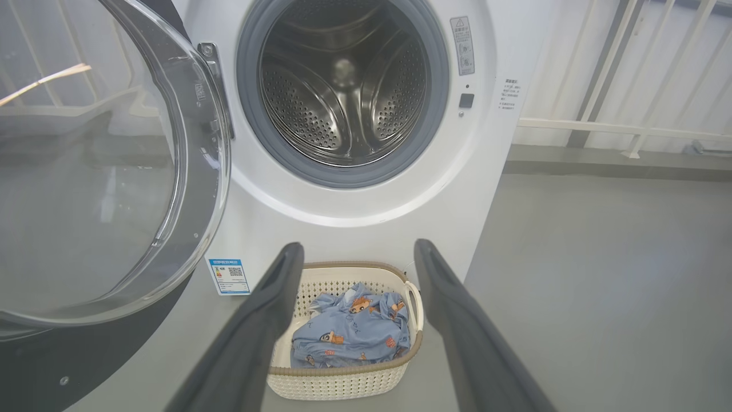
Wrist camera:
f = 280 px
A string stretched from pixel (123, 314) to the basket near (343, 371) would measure 11.0 inches.
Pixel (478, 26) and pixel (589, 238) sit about 33.0 inches from each other.
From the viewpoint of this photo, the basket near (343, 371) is 15.2 inches away.
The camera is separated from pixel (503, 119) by 18.1 inches.
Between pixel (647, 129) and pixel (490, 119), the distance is 55.1 inches.
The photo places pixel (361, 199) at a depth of 21.2 inches.
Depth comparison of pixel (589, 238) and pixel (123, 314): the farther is pixel (589, 238).
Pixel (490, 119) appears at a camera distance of 18.0 inches.
